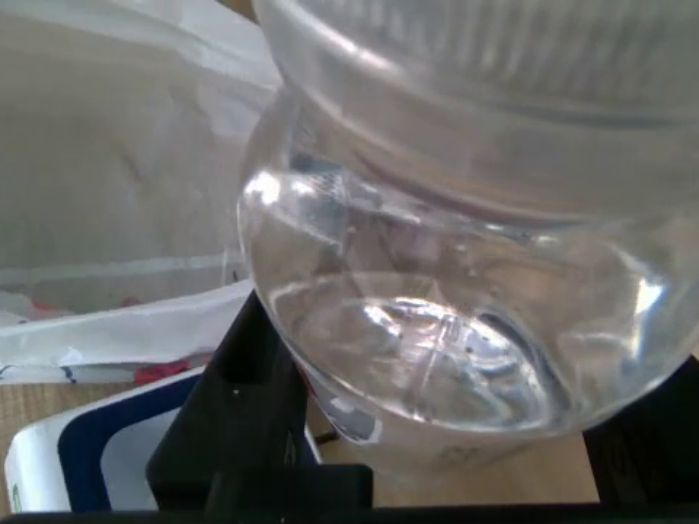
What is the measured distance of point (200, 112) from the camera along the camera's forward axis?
33.5 centimetres

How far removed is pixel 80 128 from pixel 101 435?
0.644 feet

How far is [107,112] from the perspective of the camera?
0.320 m

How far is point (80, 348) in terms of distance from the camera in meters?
0.212

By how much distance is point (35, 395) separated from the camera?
0.250m

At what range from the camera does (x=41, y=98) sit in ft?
0.976

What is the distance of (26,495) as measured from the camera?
0.674 ft

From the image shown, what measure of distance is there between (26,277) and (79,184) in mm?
64

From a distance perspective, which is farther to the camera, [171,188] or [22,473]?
[171,188]

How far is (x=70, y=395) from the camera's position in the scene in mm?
256

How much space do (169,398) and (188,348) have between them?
25mm

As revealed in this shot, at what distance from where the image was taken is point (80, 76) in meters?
0.306

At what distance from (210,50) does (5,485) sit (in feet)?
0.861

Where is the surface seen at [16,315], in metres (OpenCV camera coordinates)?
(-0.143, 0.023, 0.218)

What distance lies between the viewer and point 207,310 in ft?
0.791

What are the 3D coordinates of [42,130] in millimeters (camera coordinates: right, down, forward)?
(-183, -80, 301)

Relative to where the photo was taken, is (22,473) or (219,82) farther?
(219,82)

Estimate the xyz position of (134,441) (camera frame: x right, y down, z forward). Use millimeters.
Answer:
(-93, 79, 216)

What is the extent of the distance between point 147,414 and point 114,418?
0.014 meters

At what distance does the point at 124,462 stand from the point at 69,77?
23.2cm
